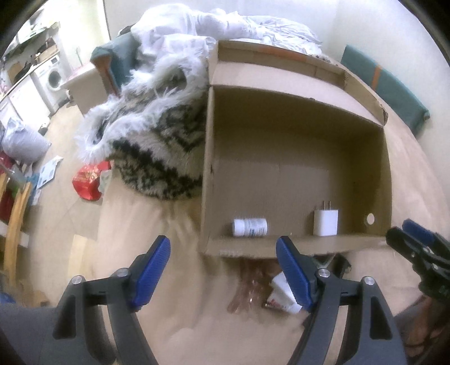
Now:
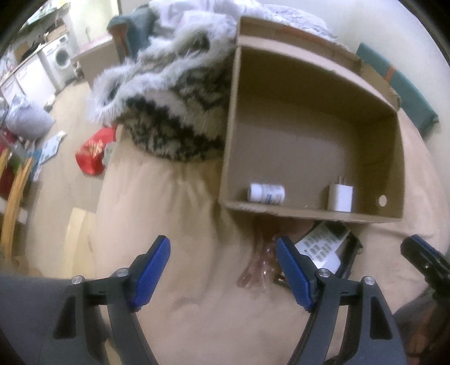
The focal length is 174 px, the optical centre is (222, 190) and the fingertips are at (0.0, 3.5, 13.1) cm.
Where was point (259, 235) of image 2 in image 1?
[245, 265]
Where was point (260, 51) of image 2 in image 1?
[234, 88]
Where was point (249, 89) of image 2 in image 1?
[230, 121]
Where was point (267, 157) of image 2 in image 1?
[249, 191]
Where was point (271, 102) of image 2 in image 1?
[253, 133]
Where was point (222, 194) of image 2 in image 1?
[203, 235]
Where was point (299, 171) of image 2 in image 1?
[283, 201]
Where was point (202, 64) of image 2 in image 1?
[179, 103]
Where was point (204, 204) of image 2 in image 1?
[192, 241]
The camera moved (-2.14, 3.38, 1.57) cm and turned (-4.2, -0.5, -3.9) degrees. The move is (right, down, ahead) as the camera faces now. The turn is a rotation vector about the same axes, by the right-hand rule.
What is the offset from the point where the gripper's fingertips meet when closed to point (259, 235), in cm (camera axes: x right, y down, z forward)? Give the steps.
Match in image 1: (245, 265)
Lens distortion: small
Without the rotation = (245, 265) rotated by (4.2, 0.5, 3.9) degrees = (241, 252)
Shift in x = 241 - 259 = -18 px
Pixels from centre = 241 - 222 = 19 px
Depth = (focal length × move right - pixels from centre × move ahead) / shift = (174 × (-2.14) - 19 × 1.57) / (-18) = (-372.36 - 29.83) / (-18) = -402.19 / (-18) = 22.3 cm
Right of the camera ≈ 4.9 cm
Down from the camera ≈ 5.9 cm
Offset = (right, down, depth) - fingertips = (4.9, 5.9, 22.3) - (0.0, 3.5, 13.1) = (4.9, 2.4, 9.2) cm
Would closing now pinch that exact spot? no
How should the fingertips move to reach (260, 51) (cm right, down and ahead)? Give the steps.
Match in image 1: (234, 88)
Lens distortion: too large to triangulate
Depth by eye ≈ 15.0 cm
Right of the camera ≈ 4.4 cm
Down from the camera ≈ -16.2 cm
Offset = (right, down, depth) - fingertips = (4.4, -16.2, 15.0) - (0.0, 3.5, 13.1) = (4.4, -19.7, 1.9) cm
Would closing now pinch that exact spot? no
